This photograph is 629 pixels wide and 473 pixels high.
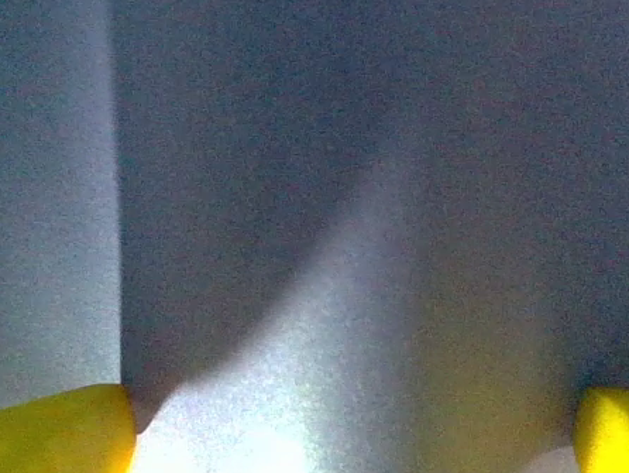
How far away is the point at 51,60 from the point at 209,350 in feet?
0.161

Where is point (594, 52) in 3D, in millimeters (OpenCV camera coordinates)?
(37, -24, 69)

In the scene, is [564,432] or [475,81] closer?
[475,81]

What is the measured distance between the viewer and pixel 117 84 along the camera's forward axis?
7.6 cm

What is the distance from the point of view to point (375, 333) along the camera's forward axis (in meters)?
0.088

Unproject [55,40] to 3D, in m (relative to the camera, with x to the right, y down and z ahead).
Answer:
(-0.035, -0.026, 0.074)

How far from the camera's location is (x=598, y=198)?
0.252 ft

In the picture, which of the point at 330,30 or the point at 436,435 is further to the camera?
the point at 436,435

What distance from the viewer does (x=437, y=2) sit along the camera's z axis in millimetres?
69

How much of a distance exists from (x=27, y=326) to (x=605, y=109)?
94mm

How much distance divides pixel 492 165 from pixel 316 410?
0.050m

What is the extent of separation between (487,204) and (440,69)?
2.0 cm

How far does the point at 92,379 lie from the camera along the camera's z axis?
0.311 ft

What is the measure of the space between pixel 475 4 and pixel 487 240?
0.033 meters

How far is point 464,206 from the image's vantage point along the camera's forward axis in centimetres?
7.9

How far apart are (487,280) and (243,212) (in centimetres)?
3.8

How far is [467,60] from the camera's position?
0.233ft

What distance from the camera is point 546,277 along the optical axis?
0.269 feet

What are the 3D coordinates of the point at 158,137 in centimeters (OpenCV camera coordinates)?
(-2.2, -1.4, 7.8)

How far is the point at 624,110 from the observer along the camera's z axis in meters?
0.072
